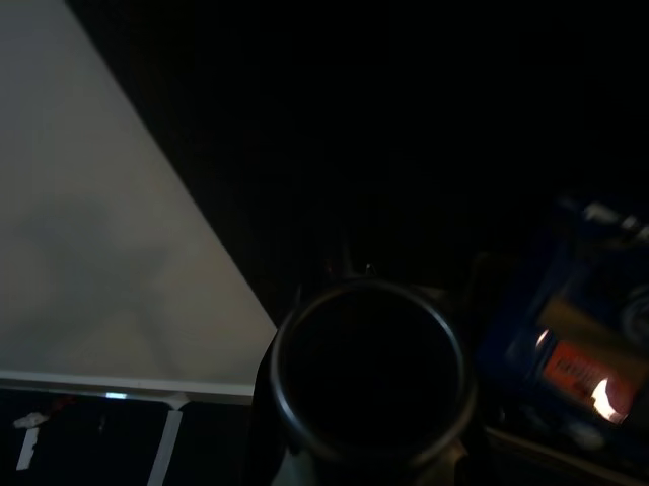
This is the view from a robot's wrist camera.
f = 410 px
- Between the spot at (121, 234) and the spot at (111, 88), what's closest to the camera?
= spot at (111, 88)
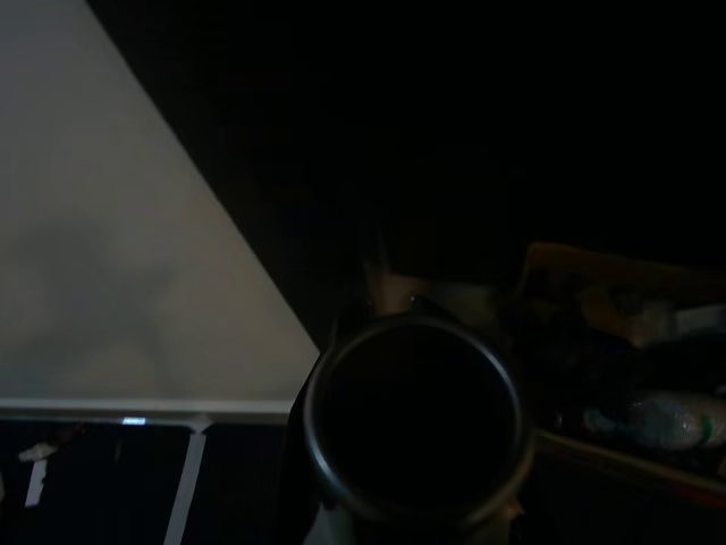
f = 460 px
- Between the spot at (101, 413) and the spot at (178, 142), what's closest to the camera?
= spot at (178, 142)
